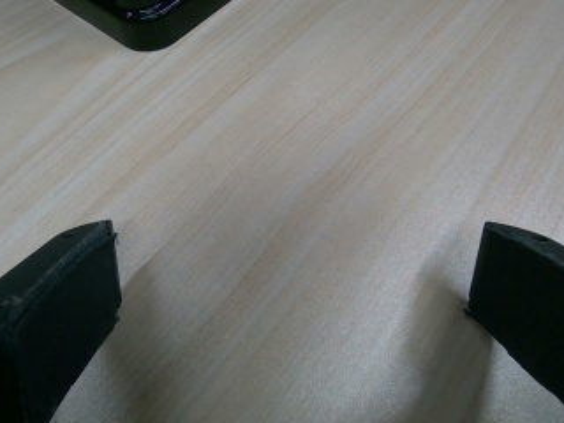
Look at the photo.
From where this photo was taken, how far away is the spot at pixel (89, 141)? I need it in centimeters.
I'd say 12.2 cm.
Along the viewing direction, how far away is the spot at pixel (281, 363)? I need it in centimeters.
Its depth is about 9.7 cm.
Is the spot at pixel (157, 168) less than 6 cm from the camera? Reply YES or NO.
NO
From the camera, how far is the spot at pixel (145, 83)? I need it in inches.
Estimated at 5.3 in.
